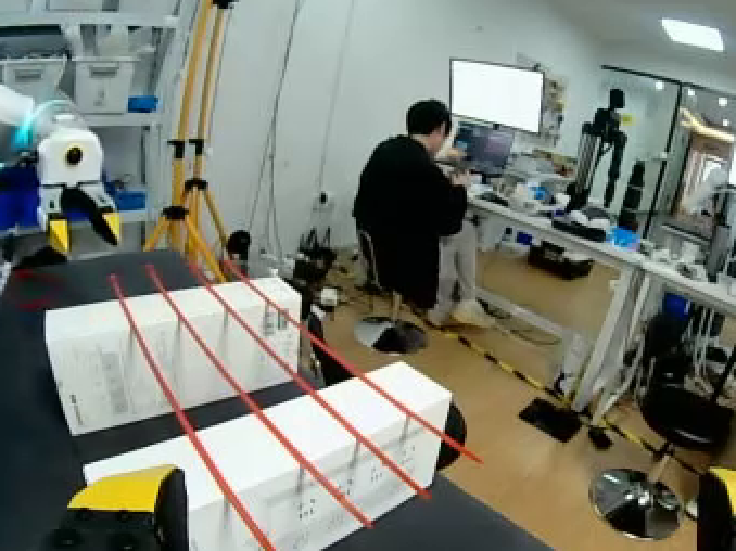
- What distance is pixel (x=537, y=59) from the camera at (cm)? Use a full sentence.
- Pixel (x=537, y=59) lies at roughly 416.9 centimetres from the camera.
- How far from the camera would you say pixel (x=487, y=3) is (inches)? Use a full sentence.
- From the lens, pixel (x=487, y=3) is about 134.6 inches away.
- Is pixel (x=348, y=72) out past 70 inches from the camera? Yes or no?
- yes
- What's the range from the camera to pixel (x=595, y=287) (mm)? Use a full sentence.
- The estimated depth of pixel (x=595, y=287) from the camera is 3521 millimetres.
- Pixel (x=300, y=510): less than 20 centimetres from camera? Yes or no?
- no
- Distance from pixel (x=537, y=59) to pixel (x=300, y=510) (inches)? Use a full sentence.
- Between pixel (x=300, y=510) and pixel (x=537, y=59), the distance is 193.3 inches.
